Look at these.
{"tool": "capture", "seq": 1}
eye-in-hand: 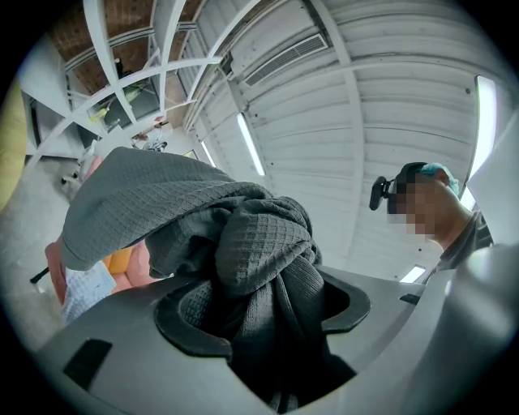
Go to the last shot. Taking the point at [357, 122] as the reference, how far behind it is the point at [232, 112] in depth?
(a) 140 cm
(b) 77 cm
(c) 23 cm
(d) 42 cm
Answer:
a
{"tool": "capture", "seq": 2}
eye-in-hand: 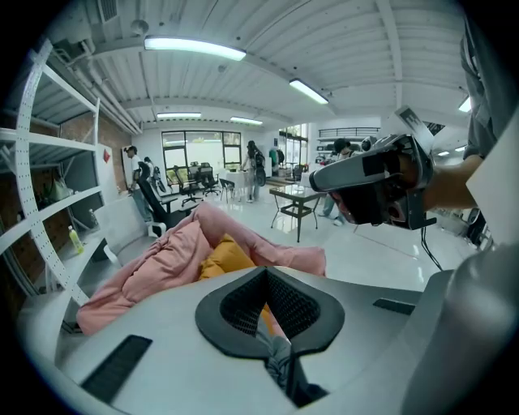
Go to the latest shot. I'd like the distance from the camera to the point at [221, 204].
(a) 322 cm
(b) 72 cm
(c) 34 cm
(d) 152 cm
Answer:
a
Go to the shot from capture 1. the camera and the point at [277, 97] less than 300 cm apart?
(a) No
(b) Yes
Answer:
b
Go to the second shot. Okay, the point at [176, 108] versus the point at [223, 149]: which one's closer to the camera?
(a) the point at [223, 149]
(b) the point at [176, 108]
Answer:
b
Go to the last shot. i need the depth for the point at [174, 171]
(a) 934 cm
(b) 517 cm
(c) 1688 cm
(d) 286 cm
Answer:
d
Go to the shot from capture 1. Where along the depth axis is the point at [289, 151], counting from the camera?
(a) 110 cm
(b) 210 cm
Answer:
b
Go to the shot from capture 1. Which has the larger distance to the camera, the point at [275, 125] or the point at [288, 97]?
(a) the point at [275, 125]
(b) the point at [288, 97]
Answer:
a
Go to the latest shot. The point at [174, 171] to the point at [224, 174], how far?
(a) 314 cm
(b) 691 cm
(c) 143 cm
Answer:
c
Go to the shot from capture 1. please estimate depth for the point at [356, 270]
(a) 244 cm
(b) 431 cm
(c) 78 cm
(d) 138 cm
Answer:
a
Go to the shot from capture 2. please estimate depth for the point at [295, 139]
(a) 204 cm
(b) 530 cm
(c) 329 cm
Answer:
b
